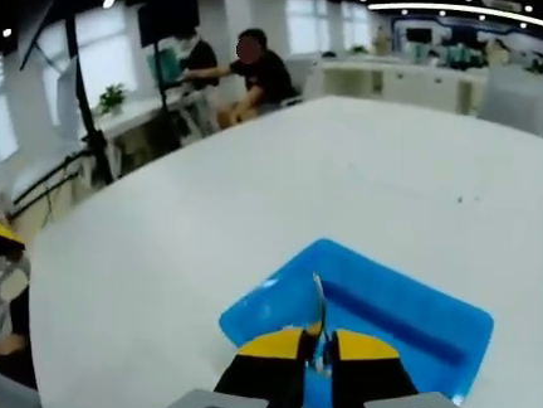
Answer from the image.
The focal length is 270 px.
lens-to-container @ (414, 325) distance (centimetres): 18
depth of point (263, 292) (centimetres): 20
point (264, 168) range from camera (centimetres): 52
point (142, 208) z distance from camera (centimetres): 46
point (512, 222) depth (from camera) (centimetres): 26
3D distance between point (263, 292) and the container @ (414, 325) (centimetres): 13
